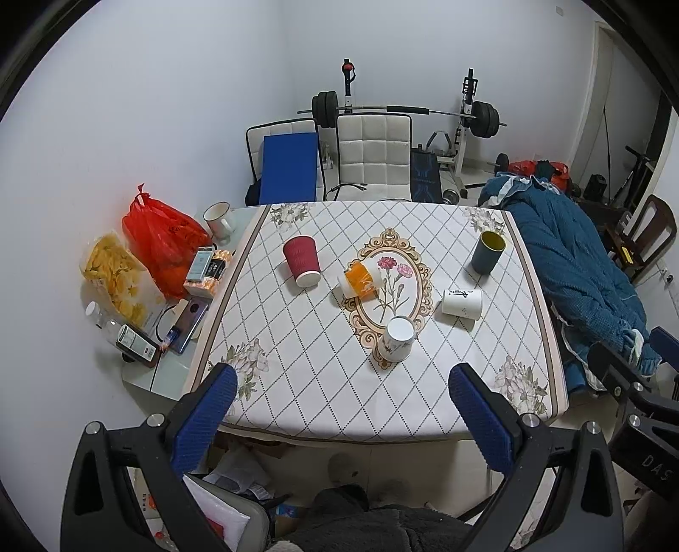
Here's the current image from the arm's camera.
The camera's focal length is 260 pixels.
Operator: Estimate the offset from the camera to the mug in millimetres, expressed along x forward, y right, z down.
Robot: (712, -373, -212)
